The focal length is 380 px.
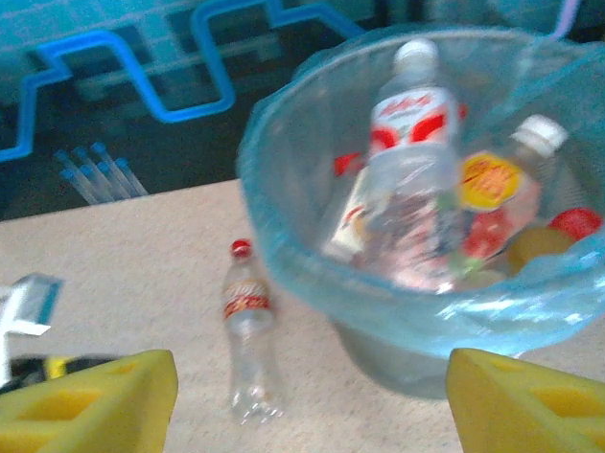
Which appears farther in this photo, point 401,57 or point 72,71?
point 72,71

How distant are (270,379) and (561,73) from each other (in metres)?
0.419

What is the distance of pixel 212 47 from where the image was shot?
51.4 cm

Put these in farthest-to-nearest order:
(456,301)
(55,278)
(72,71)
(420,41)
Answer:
(55,278)
(72,71)
(420,41)
(456,301)

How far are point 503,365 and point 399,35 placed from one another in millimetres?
320

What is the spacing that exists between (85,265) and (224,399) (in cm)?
37.2

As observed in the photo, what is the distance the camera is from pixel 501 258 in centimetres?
26.0

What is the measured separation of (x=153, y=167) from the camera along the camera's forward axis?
2.221 ft

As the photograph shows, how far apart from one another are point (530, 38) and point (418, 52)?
8.3 centimetres

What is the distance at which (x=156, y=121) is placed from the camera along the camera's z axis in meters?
0.603

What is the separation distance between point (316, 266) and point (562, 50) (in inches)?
9.64

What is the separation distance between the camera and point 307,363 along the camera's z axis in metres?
0.458

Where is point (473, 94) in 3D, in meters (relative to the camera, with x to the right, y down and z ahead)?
(0.153, -0.118, 0.333)

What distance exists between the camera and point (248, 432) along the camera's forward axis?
1.391ft

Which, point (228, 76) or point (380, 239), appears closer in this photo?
point (380, 239)

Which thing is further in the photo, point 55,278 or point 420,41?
point 55,278

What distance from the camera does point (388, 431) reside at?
39.3 cm

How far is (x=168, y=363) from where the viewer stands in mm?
89

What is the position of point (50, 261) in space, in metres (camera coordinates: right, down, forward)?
(-0.456, 0.064, 0.675)

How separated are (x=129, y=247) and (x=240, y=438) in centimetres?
38.5

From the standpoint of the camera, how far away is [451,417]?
1.273 ft

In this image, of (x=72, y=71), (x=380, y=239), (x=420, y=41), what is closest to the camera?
(x=380, y=239)

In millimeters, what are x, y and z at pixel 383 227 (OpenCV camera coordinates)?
(59, 1, 269)
